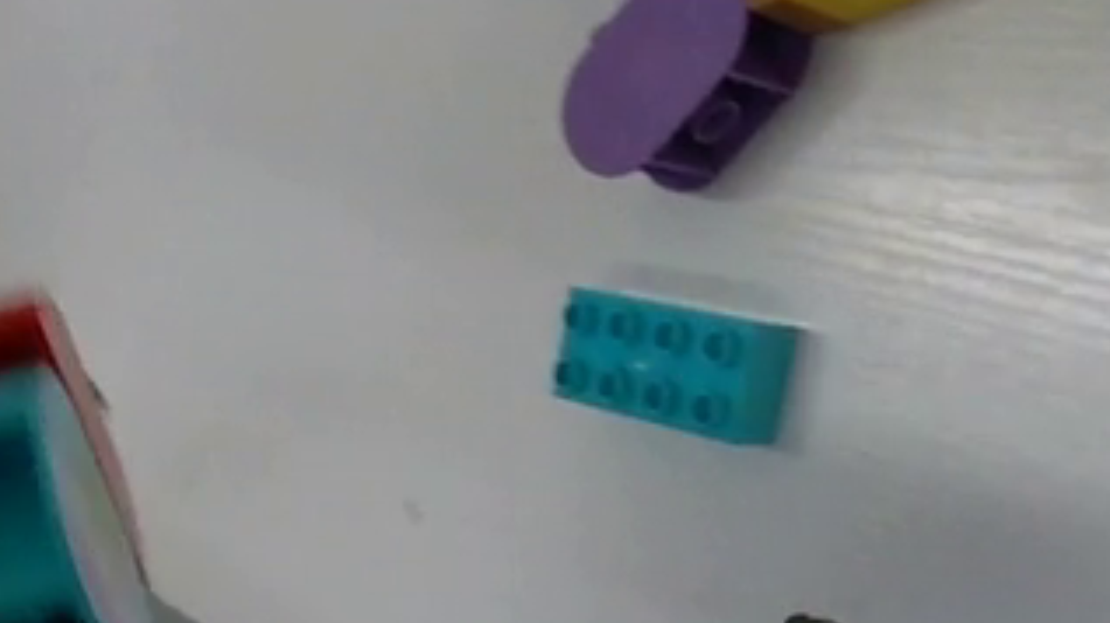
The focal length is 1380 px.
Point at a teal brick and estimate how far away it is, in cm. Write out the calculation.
Location: (649, 358)
Edges: (662, 425), (686, 305)
Apparent size = √((686 − 662)² + (425 − 305)²) = 122 px
Physical size ≈ 3.1 cm
Depth = focal length × physical size / apparent size = 1380 × 3.1 / 122 = 35.1 cm
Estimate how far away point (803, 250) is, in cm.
34.8
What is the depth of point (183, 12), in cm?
55.7
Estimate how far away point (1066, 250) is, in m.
0.301
